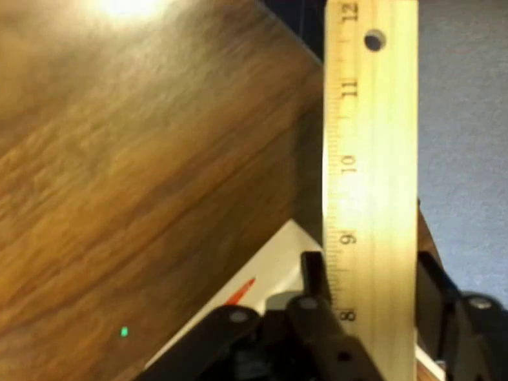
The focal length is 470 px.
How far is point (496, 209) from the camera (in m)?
1.02
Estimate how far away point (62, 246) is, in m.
0.27
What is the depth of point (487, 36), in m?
0.95
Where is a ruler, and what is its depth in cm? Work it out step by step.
Position in the image: (370, 46)
Edges: (323, 193), (416, 194)
Apparent size = sqrt((416 - 323)**2 + (194 - 193)**2) = 93 px
Physical size ~ 3.1 cm
Distance = focal length * physical size / apparent size = 470 * 3.1 / 93 = 15.7 cm
